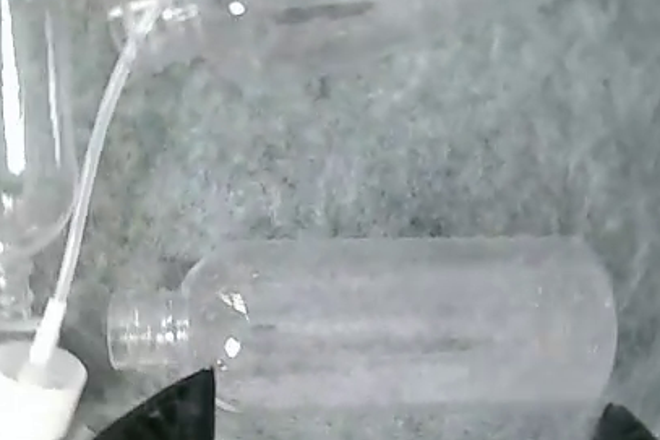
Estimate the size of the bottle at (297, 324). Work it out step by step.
True span ≈ 13.6 cm
Opposite edges: (107, 328), (615, 318)
Apparent span = √((615 − 107)² + (328 − 318)²) = 508 px
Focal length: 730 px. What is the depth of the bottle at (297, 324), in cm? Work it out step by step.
Depth = focal length × true span / apparent span = 730 × 13.6 / 508 = 19.5 cm
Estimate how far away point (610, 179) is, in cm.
19.0
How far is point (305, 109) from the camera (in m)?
0.180
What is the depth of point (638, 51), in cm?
18.2
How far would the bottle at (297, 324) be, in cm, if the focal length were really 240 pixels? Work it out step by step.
Depth = focal length × true span / apparent span = 240 × 13.6 / 508 = 6.4 cm
